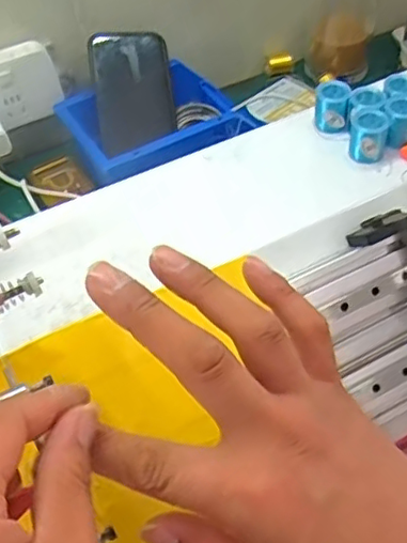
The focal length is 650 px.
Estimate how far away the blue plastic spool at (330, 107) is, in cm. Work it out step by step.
Endpoints: (335, 79), (328, 135)
True span ≈ 4.2 cm
Apparent span = √((335 − 328)² + (135 − 79)²) = 56 px
Distance = focal length × true span ÷ apparent span = 650 × 4.2 ÷ 56 = 48.8 cm
